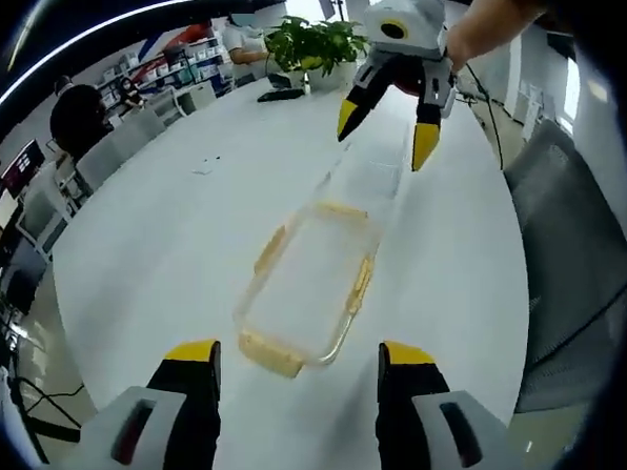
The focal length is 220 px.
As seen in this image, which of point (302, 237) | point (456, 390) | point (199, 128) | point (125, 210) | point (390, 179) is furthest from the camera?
point (199, 128)

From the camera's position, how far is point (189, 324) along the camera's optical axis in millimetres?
205

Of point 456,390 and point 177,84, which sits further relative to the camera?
point 177,84

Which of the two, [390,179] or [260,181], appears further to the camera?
[260,181]

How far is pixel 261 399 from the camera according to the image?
6.05 inches

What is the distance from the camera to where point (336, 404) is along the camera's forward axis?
0.482 ft

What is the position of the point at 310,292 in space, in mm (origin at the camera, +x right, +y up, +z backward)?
(-2, -58, -218)

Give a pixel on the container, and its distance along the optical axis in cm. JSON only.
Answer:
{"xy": [305, 297], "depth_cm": 21.6}

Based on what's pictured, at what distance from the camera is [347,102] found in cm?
21.4

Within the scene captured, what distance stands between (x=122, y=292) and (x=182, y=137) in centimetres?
58.7

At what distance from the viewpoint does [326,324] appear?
195 mm

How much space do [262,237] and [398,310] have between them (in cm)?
18.0

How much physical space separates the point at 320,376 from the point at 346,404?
0.04 meters

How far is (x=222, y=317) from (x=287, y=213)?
0.507 ft

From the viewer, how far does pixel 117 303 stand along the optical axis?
227mm

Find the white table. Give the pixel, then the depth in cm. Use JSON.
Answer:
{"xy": [178, 233], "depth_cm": 29.9}

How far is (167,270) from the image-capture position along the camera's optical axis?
25.6 cm

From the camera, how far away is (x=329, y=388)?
157 millimetres

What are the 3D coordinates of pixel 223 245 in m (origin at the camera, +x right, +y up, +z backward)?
(-0.116, -0.013, -0.272)
